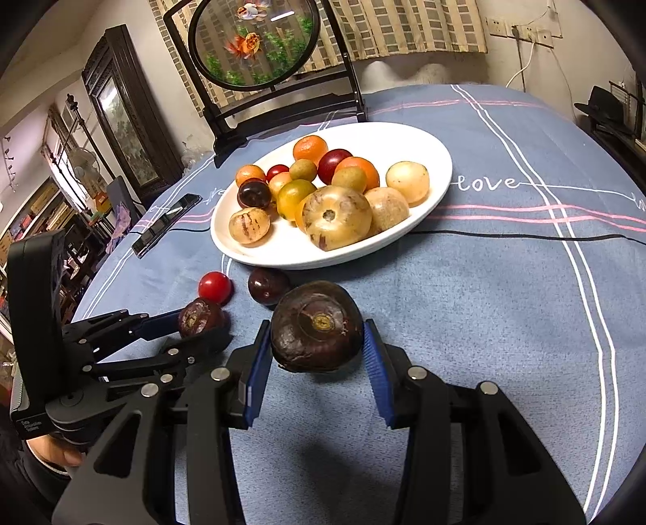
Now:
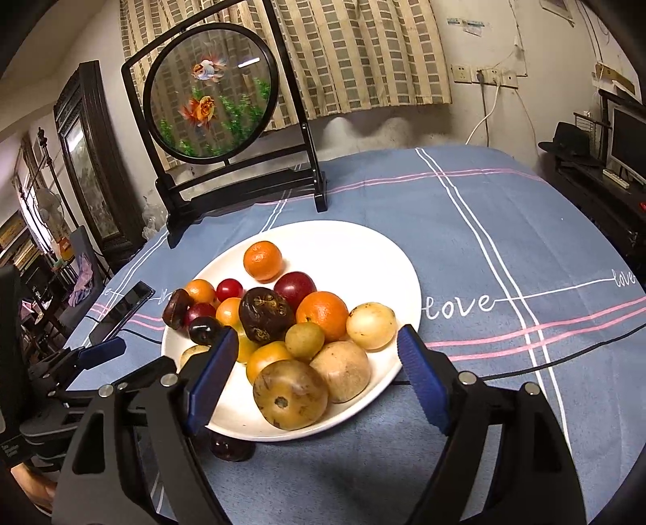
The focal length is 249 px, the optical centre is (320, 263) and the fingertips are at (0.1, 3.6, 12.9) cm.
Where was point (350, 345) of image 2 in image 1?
[389, 188]
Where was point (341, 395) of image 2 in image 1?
[383, 222]
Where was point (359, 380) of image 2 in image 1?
[399, 210]
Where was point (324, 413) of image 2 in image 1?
[368, 234]
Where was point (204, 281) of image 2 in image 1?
[255, 166]
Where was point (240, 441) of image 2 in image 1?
[281, 276]
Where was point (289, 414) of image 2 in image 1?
[336, 225]
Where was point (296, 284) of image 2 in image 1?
[338, 157]
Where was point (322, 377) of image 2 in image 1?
[366, 200]
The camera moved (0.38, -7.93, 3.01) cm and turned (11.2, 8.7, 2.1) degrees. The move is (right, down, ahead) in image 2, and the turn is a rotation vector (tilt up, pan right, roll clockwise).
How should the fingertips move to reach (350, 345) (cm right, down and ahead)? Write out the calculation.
In image 1: (389, 188)
Lens distortion: too large to triangulate
Depth by eye ~ 16.2 cm
Right of the camera ~ 2.1 cm
Down from the camera ~ 5.6 cm
From the fingertips = (right, down, depth) - fingertips = (2.1, 5.6, 16.2) - (0.1, 3.6, 12.9) = (2.0, 2.0, 3.3) cm
Between the fingers? no
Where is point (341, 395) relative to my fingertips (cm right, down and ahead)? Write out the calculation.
In image 1: (383, 222)
Lens distortion: too large to triangulate
Depth by eye ~ 14.1 cm
Right of the camera ~ 1.3 cm
Down from the camera ~ 8.3 cm
From the fingertips = (right, down, depth) - fingertips = (1.3, 8.3, 14.1) - (0.1, 3.6, 12.9) = (1.2, 4.7, 1.2) cm
Between the fingers? no
